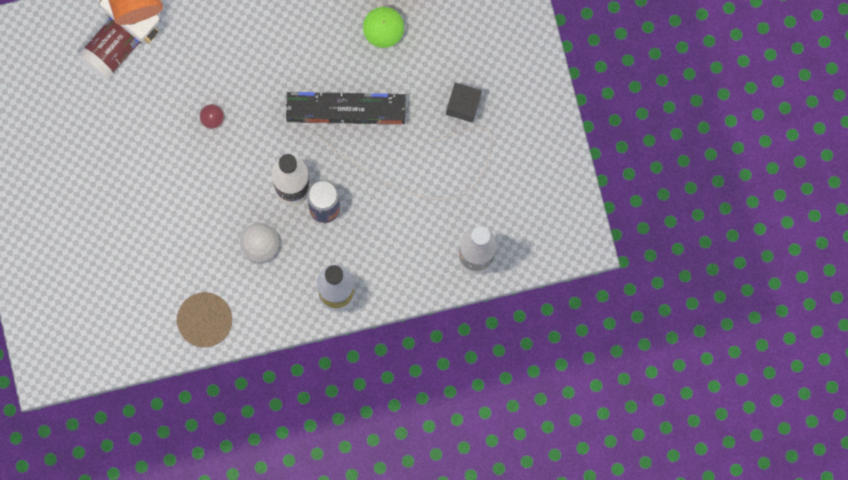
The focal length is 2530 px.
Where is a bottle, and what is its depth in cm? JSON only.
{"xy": [290, 179], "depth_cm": 416.6}
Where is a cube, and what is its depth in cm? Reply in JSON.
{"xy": [463, 102], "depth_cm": 431.9}
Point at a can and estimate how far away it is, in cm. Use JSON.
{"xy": [323, 201], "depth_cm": 420.1}
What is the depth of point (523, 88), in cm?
437.5
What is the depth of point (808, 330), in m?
5.264
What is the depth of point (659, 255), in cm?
528.5
